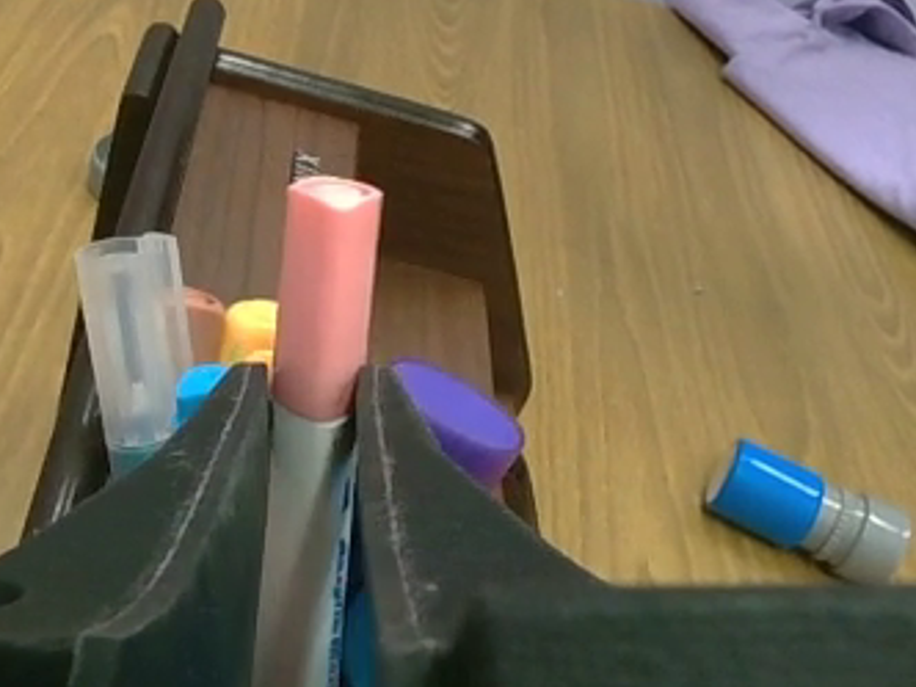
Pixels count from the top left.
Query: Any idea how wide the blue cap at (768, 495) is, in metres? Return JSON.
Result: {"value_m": 0.032}
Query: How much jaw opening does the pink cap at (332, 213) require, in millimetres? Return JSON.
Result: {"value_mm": 12}
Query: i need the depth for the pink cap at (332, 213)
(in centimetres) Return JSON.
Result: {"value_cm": 13.6}
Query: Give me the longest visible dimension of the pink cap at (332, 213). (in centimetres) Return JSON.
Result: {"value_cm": 3.1}
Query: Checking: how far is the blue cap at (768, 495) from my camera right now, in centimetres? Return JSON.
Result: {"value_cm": 35.9}
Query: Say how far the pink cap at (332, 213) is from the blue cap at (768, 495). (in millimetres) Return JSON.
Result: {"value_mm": 276}
